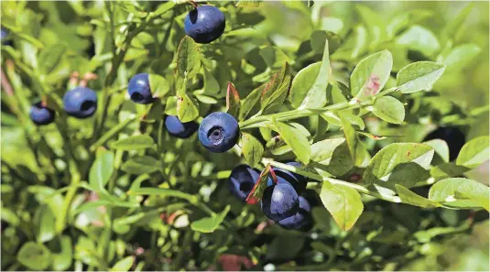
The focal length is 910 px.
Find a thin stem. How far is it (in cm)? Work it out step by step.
Location: (332, 179)
Edges: (262, 159), (399, 201)
Size in pixels = √((399 - 262)² + (201 - 159)²) = 143 px
Physical size ≈ 2.8 cm
Distance from the camera = focal length · physical size / size in pixels = 910 · 2.8 / 143 = 17.8 cm
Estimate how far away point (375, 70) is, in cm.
18.2
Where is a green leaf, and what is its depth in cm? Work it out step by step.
Location: (399, 165)
Edges: (364, 176), (433, 155)
Size in pixels = √((433 - 364)² + (176 - 155)²) = 72 px
Physical size ≈ 1.4 cm
Distance from the camera = focal length · physical size / size in pixels = 910 · 1.4 / 72 = 17.7 cm
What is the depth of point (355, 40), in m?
0.246
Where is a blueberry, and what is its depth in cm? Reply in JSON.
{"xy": [204, 24], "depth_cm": 18.6}
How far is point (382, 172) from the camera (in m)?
0.180
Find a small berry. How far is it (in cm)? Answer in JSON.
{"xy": [219, 132], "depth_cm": 17.5}
